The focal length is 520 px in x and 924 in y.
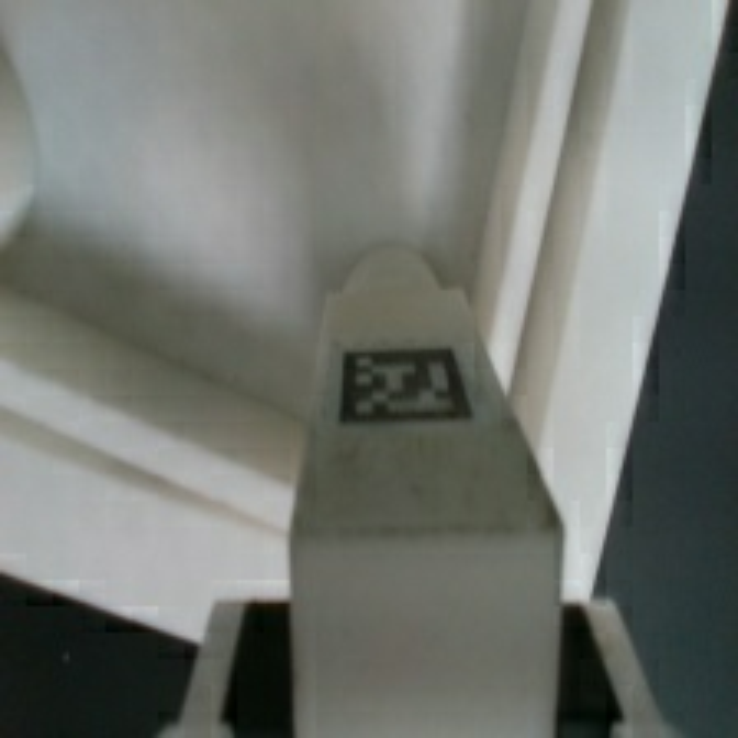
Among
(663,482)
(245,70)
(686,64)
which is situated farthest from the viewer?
(663,482)

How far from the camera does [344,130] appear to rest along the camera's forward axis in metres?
0.131

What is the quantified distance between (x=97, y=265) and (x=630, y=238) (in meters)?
0.128

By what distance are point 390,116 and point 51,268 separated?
90 mm

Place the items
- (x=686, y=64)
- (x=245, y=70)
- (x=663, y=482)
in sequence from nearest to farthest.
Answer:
1. (x=686, y=64)
2. (x=245, y=70)
3. (x=663, y=482)

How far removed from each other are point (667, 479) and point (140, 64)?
158mm

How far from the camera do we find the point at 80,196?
13.2 centimetres

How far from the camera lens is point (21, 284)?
0.442ft

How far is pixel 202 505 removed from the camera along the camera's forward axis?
121 mm

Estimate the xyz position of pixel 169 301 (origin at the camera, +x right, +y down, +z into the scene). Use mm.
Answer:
(-54, -9, 136)

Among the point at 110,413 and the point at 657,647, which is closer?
the point at 110,413

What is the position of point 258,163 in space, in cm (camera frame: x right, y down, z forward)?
(-2.9, -2.9, 13.2)

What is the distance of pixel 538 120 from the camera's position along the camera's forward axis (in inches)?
4.64

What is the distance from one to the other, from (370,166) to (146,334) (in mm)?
64

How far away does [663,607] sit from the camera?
0.531ft

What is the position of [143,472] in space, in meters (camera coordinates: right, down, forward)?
(-0.053, 0.014, 0.119)

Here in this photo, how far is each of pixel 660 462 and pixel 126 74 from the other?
0.516 ft

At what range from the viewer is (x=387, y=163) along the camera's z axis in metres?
0.133

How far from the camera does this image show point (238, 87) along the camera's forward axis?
129 mm

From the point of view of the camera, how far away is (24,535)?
4.70 inches

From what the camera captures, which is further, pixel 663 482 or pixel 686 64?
pixel 663 482

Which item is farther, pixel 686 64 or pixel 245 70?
pixel 245 70

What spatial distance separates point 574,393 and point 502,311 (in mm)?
20
